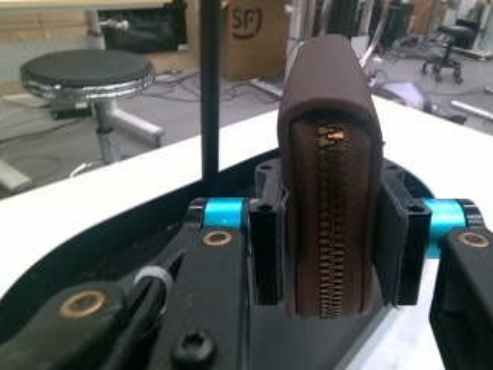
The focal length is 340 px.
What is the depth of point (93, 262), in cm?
20.3
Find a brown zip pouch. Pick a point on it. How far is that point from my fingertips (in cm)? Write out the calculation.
Where the fingertips would meet: at (325, 207), depth ≈ 11.4 cm
Brown zip pouch: at (327, 125), depth ≈ 8.1 cm
Forward = object depth - fingertip depth = 8.1 - 11.4 = -3.3 cm
Right of the fingertips ≈ -0.2 cm
Down from the fingertips ≈ -2.2 cm
Total distance = √(forward² + right² + down²) = √((-3.3)² + (-0.2)² + (-2.2)²) = 4.0 cm
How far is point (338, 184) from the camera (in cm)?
8.6
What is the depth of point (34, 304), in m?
0.17
